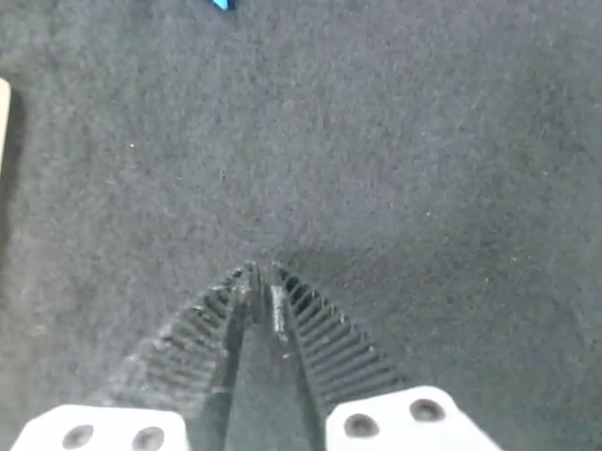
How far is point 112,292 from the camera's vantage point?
132 millimetres

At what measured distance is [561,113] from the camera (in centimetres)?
14.1

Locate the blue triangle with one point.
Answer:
[221, 5]

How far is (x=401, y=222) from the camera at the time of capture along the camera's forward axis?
13.5 centimetres

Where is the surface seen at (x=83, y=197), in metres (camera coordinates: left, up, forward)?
(0.064, 0.006, 0.130)

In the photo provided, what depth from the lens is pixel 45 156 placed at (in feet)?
0.42

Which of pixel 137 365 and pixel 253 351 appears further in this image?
pixel 253 351

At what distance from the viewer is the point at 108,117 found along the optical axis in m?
0.13

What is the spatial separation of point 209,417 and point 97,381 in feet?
0.21

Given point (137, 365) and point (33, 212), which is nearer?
point (137, 365)

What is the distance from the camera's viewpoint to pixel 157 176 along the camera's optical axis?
0.13 meters

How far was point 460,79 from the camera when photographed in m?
0.14

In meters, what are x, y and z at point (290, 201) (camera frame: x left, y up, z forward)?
(0.002, 0.006, 0.135)

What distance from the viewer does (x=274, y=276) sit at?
0.12m

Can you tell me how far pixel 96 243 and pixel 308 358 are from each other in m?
0.08

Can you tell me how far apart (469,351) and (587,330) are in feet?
0.14
